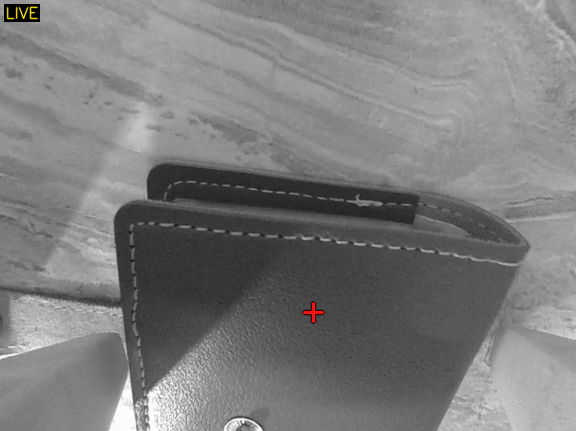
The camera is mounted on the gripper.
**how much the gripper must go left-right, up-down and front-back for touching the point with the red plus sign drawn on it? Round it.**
0 cm right; 2 cm up; 1 cm back

